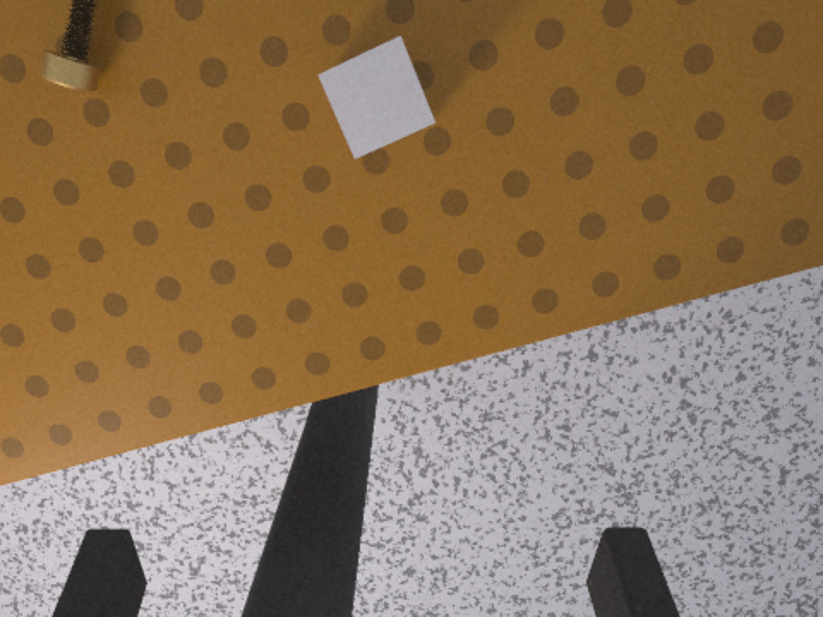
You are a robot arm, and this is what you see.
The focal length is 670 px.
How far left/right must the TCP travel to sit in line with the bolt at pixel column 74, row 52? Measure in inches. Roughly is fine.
Left by 7 in.

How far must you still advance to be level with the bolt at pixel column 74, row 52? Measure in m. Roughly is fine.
0.32 m.

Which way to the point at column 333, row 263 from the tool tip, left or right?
Left.

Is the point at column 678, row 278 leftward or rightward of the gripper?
Right.

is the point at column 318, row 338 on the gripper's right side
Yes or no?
No.

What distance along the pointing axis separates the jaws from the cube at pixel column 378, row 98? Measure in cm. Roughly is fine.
28 cm.

